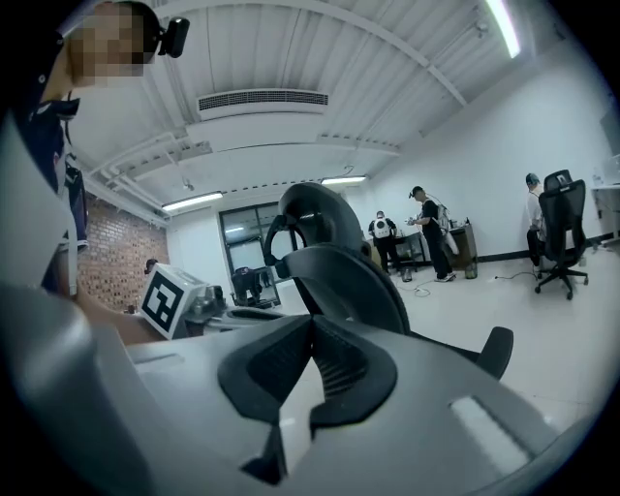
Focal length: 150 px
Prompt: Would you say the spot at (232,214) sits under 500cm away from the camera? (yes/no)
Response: yes

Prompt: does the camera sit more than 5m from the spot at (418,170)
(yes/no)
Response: no

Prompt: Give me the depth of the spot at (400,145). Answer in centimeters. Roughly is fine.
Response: The spot at (400,145) sits about 271cm away.

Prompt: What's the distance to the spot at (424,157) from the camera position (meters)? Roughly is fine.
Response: Close to 2.32m.

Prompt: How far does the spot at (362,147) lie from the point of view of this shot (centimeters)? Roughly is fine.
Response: Its depth is about 242cm.

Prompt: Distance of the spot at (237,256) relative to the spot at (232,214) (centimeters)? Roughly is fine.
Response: Best guess: 110cm.

